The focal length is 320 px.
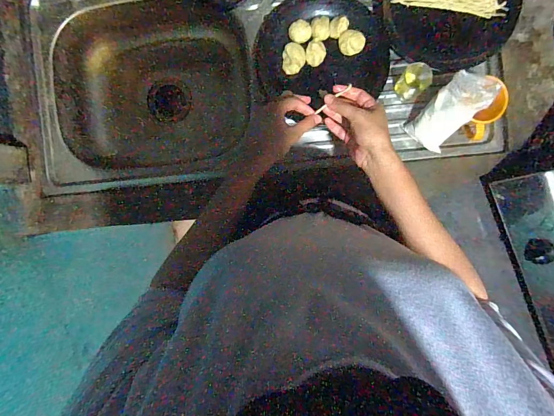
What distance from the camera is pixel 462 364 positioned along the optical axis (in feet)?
0.700

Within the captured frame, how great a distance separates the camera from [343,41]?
0.624 metres

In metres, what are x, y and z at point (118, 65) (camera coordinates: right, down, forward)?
(-0.357, -0.321, 0.727)

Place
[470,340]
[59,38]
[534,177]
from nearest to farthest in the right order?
[470,340] < [534,177] < [59,38]

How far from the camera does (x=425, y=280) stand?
0.852 ft

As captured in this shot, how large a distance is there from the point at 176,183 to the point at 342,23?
48.5 cm

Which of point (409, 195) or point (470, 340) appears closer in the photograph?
point (470, 340)

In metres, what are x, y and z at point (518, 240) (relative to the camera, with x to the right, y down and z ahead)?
(0.461, 0.062, 0.614)

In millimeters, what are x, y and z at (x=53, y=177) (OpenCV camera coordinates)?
(-465, -64, 672)

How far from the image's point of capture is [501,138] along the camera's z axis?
0.633m

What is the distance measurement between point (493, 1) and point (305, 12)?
1.162 ft

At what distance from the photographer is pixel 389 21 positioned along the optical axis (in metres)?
0.620

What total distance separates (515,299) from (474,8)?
57.3cm

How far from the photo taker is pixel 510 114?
2.049 feet

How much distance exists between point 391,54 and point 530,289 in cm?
52.9

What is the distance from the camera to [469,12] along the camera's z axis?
62.1 cm

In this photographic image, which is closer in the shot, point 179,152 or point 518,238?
point 518,238

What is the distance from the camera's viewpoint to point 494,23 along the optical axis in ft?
2.026

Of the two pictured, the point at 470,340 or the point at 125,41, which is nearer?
the point at 470,340

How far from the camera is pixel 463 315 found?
239mm

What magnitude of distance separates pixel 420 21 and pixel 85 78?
715 mm

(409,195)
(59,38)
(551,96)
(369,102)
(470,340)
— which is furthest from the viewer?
(59,38)

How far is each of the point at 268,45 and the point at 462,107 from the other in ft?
1.246
